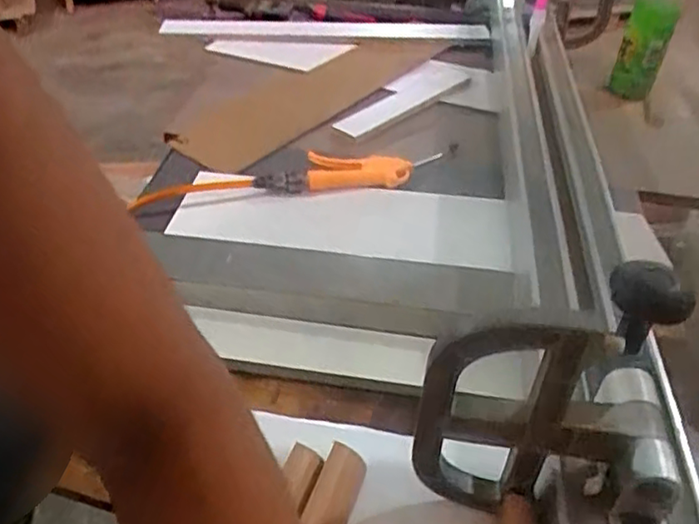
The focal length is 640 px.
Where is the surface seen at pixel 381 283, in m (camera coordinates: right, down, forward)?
(0.031, 0.021, 0.623)

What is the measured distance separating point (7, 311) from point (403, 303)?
1.375 ft

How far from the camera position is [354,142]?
86.4 centimetres

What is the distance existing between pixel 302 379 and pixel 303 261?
0.407 ft

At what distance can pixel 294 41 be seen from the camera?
1069mm

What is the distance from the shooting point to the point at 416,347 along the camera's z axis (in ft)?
1.964

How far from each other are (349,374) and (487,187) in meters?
0.351

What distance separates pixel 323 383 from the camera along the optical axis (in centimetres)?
56.9

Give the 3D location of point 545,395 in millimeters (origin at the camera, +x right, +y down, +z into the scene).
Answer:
(107, 73, 353)

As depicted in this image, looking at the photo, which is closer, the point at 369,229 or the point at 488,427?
the point at 488,427

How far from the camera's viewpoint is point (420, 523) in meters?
0.433

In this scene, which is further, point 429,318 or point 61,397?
point 429,318

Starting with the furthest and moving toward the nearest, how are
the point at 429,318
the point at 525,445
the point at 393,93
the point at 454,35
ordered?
the point at 454,35
the point at 393,93
the point at 429,318
the point at 525,445

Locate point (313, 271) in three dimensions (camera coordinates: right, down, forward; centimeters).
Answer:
(-3.5, 0.9, 62.5)

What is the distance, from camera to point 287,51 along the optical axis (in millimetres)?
1032

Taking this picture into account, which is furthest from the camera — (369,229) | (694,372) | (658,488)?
(694,372)

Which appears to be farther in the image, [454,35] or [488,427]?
[454,35]

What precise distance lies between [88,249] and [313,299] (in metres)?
0.383

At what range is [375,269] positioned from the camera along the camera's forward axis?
24.94 inches

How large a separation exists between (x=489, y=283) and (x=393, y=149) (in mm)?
274

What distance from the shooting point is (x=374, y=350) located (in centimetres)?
59.7

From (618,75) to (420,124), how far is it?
35.3cm

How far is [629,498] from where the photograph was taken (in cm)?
36.4
